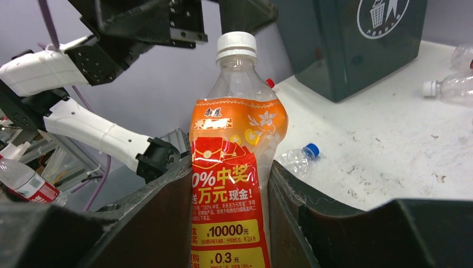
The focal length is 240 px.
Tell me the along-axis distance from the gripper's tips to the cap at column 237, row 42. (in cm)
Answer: 6.8
